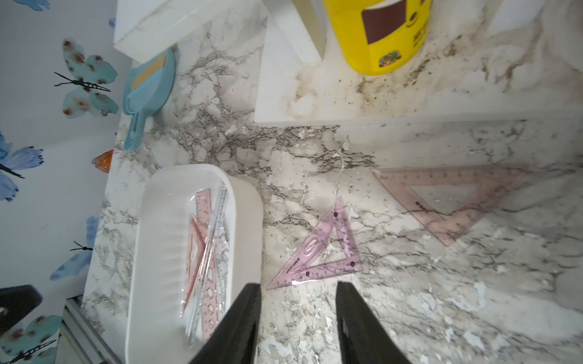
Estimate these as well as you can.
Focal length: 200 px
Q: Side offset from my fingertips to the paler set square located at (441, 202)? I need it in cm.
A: 12.5 cm right, approximately.
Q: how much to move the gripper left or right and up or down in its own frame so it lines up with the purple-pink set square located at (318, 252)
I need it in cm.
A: Move 2.6 cm right and 7.1 cm down.
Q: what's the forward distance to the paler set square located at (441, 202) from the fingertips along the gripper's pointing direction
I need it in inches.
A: The paler set square located at (441, 202): 3.4 in.
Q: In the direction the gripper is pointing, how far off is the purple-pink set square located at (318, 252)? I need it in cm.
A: 9.9 cm along the approach axis.
